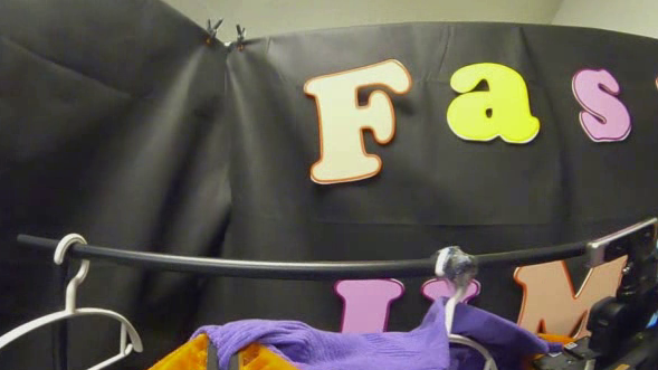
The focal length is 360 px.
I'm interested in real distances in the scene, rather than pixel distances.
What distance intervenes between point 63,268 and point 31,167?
0.857ft

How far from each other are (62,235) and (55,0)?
48.4cm

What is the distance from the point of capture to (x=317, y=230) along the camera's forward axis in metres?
0.783

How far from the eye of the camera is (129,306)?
0.544 meters

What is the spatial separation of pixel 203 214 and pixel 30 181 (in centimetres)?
42.5

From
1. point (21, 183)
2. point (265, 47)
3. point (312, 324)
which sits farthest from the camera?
point (265, 47)

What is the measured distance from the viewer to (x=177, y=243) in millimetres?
685

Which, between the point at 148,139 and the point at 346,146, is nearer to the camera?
the point at 148,139

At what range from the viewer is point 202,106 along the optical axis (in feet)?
2.775

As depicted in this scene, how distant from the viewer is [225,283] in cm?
80.2

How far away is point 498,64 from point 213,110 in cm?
76.1

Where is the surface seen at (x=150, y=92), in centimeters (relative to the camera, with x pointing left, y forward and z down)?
(37.1, 66.4, -22.6)

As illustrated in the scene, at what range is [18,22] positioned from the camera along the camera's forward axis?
34.9cm

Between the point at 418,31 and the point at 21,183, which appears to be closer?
the point at 21,183

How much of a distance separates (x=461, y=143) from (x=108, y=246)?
74.2 cm

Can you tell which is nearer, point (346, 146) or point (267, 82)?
point (346, 146)

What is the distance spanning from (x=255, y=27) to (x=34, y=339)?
1150 millimetres

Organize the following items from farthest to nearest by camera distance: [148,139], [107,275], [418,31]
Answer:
[418,31] → [148,139] → [107,275]

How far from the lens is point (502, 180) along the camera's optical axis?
27.62 inches

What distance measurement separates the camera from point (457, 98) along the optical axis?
30.75 inches

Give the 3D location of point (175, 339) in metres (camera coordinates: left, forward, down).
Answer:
(0.317, 0.683, 0.404)

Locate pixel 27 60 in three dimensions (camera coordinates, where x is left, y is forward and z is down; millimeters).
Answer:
(455, 376, -224)

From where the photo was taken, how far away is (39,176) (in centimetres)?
40.3
